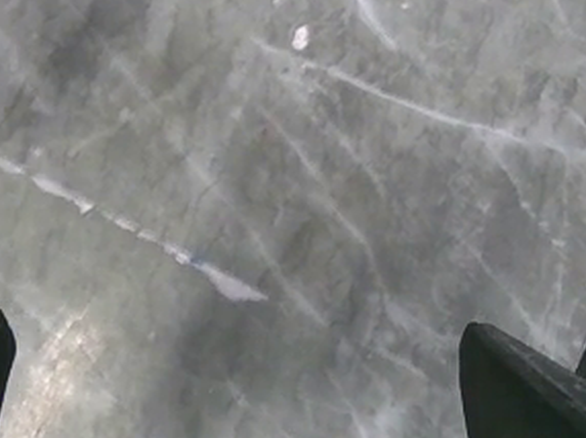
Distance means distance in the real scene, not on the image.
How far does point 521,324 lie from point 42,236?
0.163m

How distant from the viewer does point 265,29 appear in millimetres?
277

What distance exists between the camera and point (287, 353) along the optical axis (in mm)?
264

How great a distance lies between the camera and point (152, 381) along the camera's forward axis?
0.259m

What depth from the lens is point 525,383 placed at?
4.39 inches

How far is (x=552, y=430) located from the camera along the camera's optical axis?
0.101m

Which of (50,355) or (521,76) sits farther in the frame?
(521,76)

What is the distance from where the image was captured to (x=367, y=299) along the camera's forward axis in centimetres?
26.8

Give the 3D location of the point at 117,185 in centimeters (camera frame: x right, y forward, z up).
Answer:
(-5.9, 26.6, 1.1)

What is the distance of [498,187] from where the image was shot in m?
0.277

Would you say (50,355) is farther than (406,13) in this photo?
No

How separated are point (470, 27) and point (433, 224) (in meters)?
0.071

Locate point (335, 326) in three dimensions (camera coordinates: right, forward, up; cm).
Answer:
(1.4, 26.6, -3.6)

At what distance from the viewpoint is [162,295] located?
0.263 metres

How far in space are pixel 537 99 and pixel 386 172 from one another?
60 mm

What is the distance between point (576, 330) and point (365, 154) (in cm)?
9.3

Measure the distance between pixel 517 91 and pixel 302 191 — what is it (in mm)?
83

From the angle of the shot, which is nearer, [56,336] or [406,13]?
[56,336]

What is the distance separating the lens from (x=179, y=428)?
0.258m

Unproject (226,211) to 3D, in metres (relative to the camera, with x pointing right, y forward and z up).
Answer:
(-0.022, 0.268, 0.002)

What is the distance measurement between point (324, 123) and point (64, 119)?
0.287 feet
